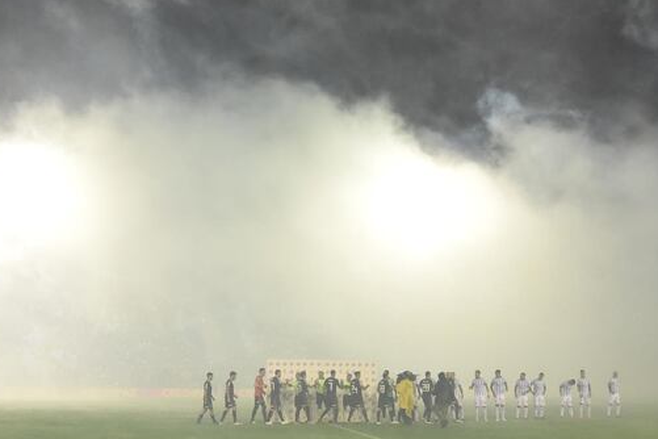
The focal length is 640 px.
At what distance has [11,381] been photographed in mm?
69996

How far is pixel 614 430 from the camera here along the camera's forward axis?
24902 millimetres

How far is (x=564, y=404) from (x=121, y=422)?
69.9ft

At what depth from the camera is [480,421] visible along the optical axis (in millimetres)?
29470

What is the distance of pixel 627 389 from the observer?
2956 inches

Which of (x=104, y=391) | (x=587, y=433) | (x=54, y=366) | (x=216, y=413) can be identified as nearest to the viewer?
(x=587, y=433)

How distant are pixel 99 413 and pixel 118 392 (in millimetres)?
28602

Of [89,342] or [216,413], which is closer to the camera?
[216,413]

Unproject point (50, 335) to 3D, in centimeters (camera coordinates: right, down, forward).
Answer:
(-3376, 1415, 7623)

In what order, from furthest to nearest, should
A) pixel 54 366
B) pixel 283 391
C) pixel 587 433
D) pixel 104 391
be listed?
pixel 54 366 > pixel 104 391 > pixel 283 391 > pixel 587 433

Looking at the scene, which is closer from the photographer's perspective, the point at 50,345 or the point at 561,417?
the point at 561,417

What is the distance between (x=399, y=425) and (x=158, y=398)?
1166 inches

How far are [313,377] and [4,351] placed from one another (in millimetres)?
55604

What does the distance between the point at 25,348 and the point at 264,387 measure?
5745 cm

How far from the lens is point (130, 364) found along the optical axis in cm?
7622

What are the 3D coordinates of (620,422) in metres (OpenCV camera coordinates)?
(12.59, 8.83, 28.66)

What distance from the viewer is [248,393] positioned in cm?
5893

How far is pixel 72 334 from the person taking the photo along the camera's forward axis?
7784 cm

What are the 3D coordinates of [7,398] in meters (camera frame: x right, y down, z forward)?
(-24.03, 13.42, 46.87)

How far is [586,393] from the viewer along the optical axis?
3156cm

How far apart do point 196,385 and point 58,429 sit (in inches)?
2050

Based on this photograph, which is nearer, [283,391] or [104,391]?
[283,391]

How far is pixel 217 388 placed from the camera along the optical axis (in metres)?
65.0
